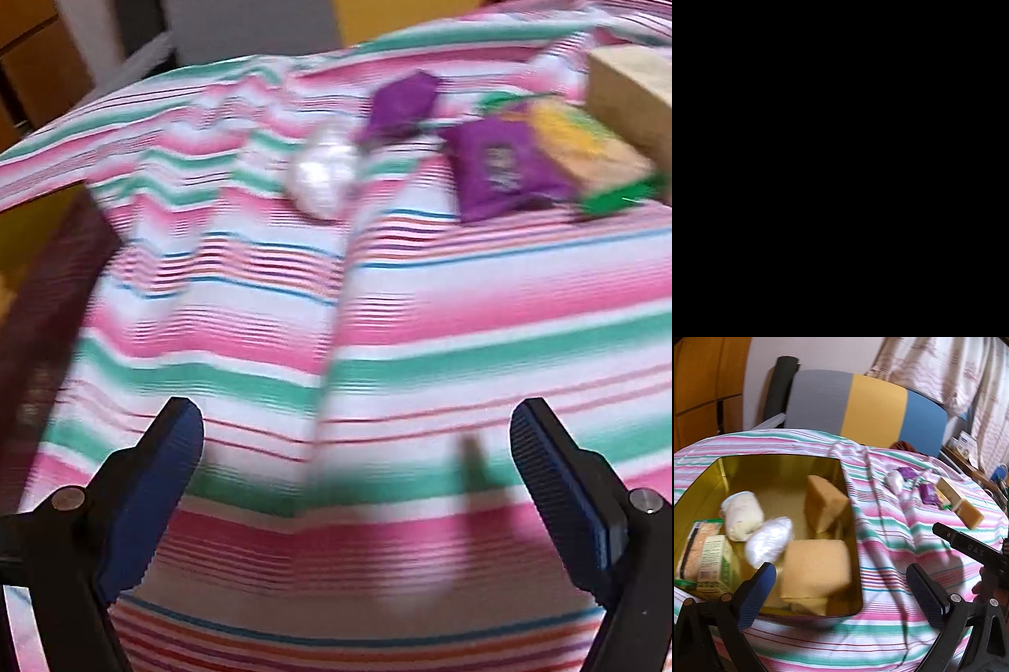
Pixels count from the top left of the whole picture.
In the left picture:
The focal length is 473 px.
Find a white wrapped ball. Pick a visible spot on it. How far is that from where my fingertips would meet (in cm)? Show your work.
Where the fingertips would meet: pixel (358, 401), depth ≈ 12.9 cm
White wrapped ball: pixel (328, 177), depth ≈ 24.2 cm
Forward = object depth - fingertip depth = 24.2 - 12.9 = 11.3 cm
Right of the fingertips ≈ -1.5 cm
Down from the fingertips ≈ -8.5 cm
Total distance = √(forward² + right² + down²) = √(11.3² + (-1.5)² + (-8.5)²) = 14.2 cm
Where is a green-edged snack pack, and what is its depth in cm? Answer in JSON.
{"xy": [588, 155], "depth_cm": 21.1}
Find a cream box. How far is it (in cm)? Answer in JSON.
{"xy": [659, 112], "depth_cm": 19.0}
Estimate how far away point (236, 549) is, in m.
0.138
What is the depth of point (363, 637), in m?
0.107
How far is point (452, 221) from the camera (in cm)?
22.3
